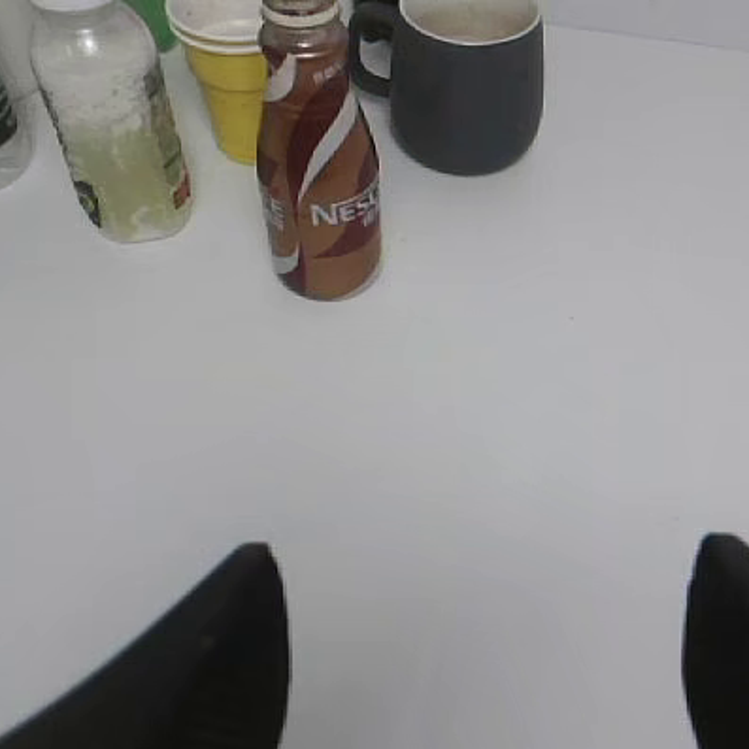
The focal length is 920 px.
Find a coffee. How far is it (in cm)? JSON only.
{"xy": [319, 159], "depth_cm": 40.6}
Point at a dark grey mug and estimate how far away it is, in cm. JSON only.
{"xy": [457, 78], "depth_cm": 48.9}
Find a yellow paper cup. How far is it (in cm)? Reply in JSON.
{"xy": [231, 65], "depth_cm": 47.9}
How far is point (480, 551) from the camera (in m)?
0.389
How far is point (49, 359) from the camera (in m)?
0.437
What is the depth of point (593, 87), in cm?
60.2
